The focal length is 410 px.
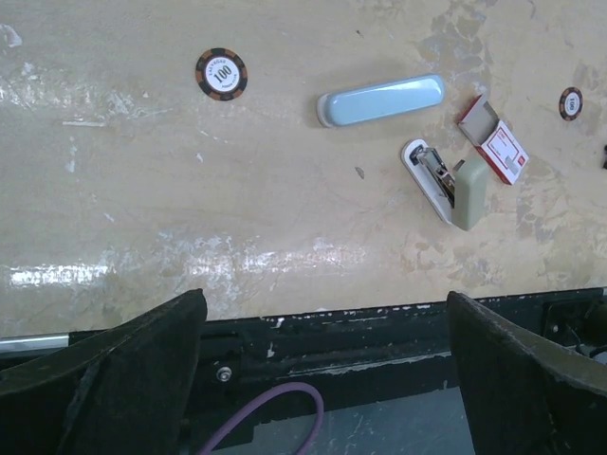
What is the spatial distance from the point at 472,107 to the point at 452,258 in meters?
0.17

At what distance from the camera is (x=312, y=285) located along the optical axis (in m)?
0.40

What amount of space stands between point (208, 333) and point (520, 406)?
0.32m

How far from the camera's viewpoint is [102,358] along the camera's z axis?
3.50 inches

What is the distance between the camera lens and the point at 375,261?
1.372 feet

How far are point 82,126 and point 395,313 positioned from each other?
13.09 inches

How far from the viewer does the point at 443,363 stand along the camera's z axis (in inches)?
18.57

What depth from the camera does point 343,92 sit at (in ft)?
1.09

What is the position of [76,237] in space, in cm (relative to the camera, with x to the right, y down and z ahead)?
(-16.9, 0.8, 32.5)

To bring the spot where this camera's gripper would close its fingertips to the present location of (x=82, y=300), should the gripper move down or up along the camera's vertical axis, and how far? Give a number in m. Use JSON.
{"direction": "down", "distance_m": 0.032}

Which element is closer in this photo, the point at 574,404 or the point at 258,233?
the point at 574,404

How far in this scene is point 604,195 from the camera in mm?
524

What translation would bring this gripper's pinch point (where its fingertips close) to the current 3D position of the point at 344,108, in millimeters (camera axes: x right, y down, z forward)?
(26, -123, 185)

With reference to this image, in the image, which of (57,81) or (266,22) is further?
(266,22)

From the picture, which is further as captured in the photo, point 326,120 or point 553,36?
point 553,36

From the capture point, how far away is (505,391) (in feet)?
0.29

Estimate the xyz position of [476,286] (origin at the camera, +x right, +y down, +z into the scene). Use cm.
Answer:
(21.1, 7.2, 47.5)

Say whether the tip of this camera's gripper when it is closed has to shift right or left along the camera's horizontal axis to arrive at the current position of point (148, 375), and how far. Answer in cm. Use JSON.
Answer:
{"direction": "left", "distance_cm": 4.7}

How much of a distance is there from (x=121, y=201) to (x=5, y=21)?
0.13 metres

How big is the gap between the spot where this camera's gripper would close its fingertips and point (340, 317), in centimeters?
27.6

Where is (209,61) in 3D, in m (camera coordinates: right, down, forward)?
(-0.072, -0.129, 0.326)

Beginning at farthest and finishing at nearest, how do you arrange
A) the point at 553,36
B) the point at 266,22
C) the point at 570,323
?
1. the point at 570,323
2. the point at 553,36
3. the point at 266,22

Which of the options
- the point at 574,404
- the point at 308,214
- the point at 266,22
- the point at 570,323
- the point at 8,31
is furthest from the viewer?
the point at 570,323

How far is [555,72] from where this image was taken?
449 millimetres

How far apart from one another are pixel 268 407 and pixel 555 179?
1.419 ft

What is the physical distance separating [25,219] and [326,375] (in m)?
0.29

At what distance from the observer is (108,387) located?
9.0 cm
